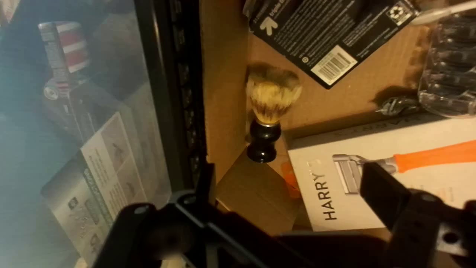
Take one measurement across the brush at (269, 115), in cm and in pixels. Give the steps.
Physical span ≈ 11.0 cm
Opposite edges: (263, 162), (277, 68)
Apparent span = √((277 − 263)² + (162 − 68)²) = 95 px
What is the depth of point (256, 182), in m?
0.333
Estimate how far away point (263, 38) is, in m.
0.258
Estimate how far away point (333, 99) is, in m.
0.299
